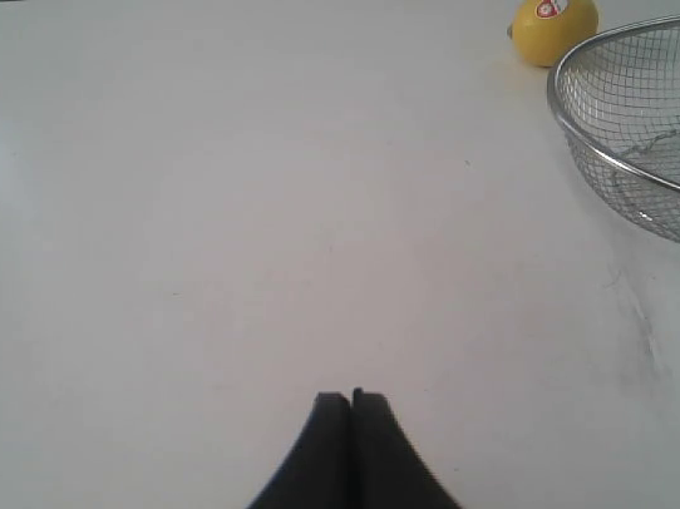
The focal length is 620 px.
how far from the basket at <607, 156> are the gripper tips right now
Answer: About 23.9 cm.
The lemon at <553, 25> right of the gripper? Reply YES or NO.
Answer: YES.
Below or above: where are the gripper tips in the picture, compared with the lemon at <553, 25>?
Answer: Below.
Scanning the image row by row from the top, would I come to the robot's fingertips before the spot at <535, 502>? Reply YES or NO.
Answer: YES.
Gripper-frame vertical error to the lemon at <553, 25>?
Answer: 8.2 cm up.
